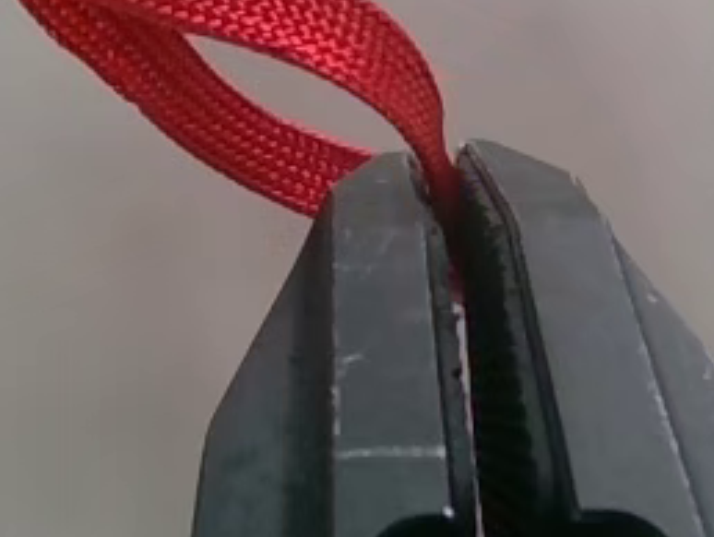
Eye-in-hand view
[request] From this vantage point, how far off is the red keychain at (200, 15)? Use inches.
[reply] About 3.3 inches
[request] Along the viewing direction, how far away is the spot at (693, 463)? Use inches.
[reply] About 2.5 inches
[request] depth of the spot at (272, 369)
Use inches.
[reply] About 2.8 inches
